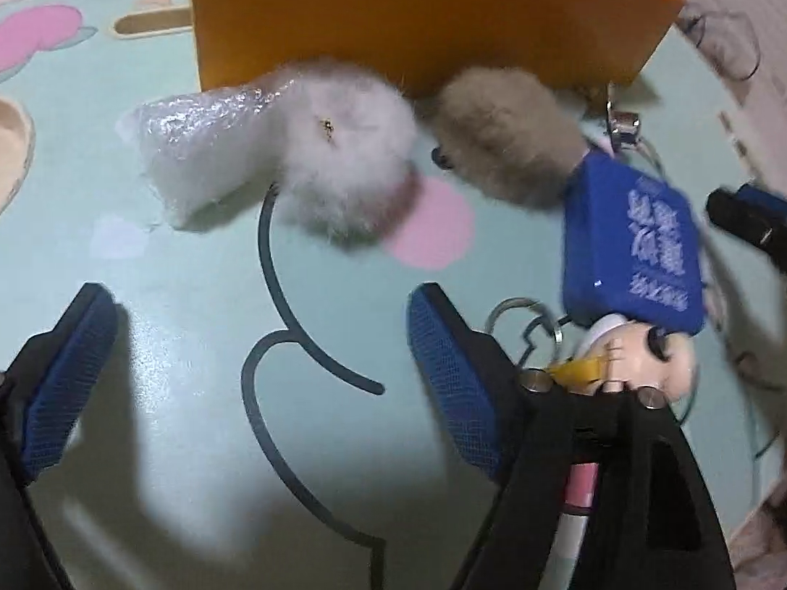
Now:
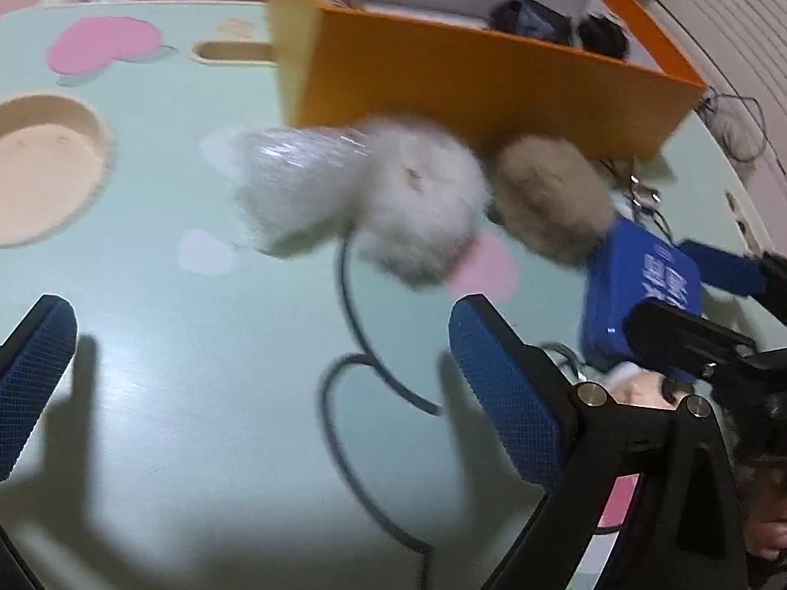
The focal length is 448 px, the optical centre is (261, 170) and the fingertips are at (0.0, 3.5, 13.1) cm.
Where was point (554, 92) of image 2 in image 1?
[507, 17]
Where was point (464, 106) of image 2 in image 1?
[403, 45]
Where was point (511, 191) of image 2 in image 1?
[456, 132]
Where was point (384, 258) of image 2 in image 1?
[307, 221]
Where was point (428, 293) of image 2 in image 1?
[362, 255]
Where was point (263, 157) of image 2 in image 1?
[155, 130]
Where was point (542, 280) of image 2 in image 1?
[505, 229]
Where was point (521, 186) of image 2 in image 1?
[467, 125]
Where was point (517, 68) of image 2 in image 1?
out of view
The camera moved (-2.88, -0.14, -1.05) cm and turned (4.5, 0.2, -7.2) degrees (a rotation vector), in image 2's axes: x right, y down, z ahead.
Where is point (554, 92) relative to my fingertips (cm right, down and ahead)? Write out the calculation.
In image 1: (507, 17)
Lens distortion: too large to triangulate
Depth by eye ≈ 14.7 cm
Right of the camera ≈ 11.6 cm
Down from the camera ≈ -3.1 cm
Offset = (right, down, depth) − fingertips = (11.6, -3.1, 14.7) − (0.0, 3.5, 13.1) = (11.6, -6.6, 1.6) cm
Between the fingers? no
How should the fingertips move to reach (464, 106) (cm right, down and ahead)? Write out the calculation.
In image 1: (403, 45)
Lens distortion: too large to triangulate
Depth by eye ≈ 15.0 cm
Right of the camera ≈ 7.4 cm
Down from the camera ≈ -2.3 cm
Offset = (right, down, depth) − fingertips = (7.4, -2.3, 15.0) − (0.0, 3.5, 13.1) = (7.4, -5.8, 1.9) cm
Between the fingers? no
